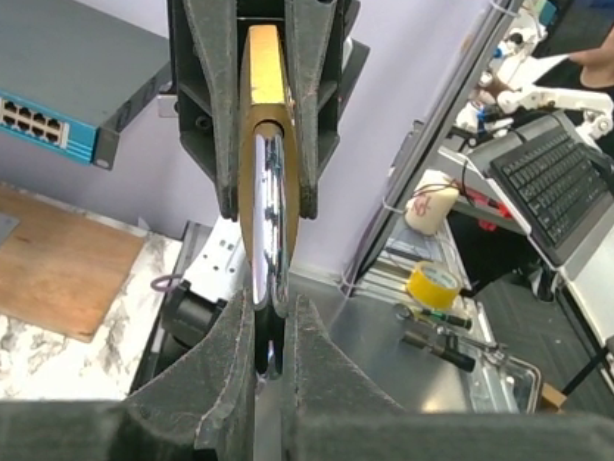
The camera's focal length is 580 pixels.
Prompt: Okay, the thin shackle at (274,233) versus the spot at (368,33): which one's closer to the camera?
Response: The thin shackle at (274,233).

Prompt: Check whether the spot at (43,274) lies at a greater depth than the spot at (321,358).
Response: Yes.

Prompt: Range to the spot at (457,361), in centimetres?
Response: 96.4cm.

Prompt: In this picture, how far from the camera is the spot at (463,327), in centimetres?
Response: 105.1cm.

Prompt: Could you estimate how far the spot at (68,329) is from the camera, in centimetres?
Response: 72.3cm.

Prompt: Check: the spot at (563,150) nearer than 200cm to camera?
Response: Yes.

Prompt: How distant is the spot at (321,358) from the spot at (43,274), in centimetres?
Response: 76.6cm.

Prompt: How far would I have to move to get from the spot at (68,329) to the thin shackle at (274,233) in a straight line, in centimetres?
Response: 67.3cm.

